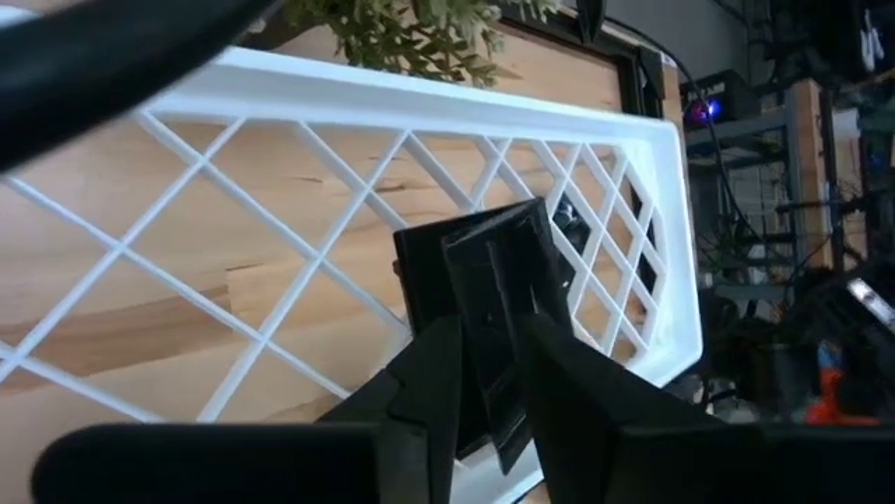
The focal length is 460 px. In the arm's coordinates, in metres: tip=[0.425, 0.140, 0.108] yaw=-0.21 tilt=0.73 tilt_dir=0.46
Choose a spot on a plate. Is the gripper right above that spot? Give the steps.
Plate: at (491, 273)
Where the gripper would land: (288, 311)
Gap right in the picture ≈ 0.015 m
Gap up in the picture ≈ 0.015 m
Picture right, in the arm's axes = (cos(yaw), sin(yaw)) = (cos(-0.21), sin(-0.21)) = (0.978, -0.208)
Picture up, in the arm's axes = (-sin(yaw), cos(yaw)) = (0.208, 0.978)
Move = gap right × picture right + gap up × picture up = 0.015 × (0.978, -0.208) + 0.015 × (0.208, 0.978) = (0.018, 0.012) m
Target = tip + move = (0.425, 0.140) + (0.018, 0.012) = (0.443, 0.152) m
Length of the move = √(0.018² + 0.012²) = 0.022 m
Lined up (within 0.02 m)? 0.022 ≥ 0.02, so no
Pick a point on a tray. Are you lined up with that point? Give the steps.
Tray: at (659, 223)
Where the gripper would land: (288, 311)
Gap right in the picture ≈ 0.173 m
Gap up in the picture ≈ 0.049 m
Picture right, in the arm's axes = (cos(yaw), sin(yaw)) = (cos(-0.21), sin(-0.21)) = (0.978, -0.208)
Picture up, in the arm's axes = (-sin(yaw), cos(yaw)) = (0.208, 0.978)
Move = gap right × picture right + gap up × picture up = 0.173 × (0.978, -0.208) + 0.049 × (0.208, 0.978) = (0.179, 0.012) m
Target = tip + move = (0.425, 0.140) + (0.179, 0.012) = (0.604, 0.152) m
Length of the move = √(0.179² + 0.012²) = 0.179 m
Lined up (within 0.02 m)? 0.179 ≥ 0.02, so no
